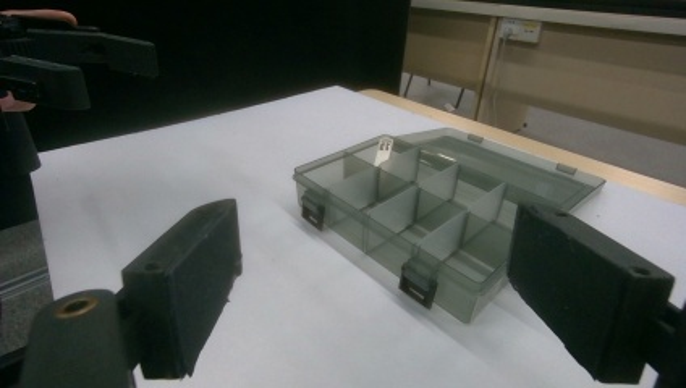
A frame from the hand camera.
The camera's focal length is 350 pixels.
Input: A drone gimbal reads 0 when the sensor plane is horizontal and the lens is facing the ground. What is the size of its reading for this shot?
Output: 57 degrees.
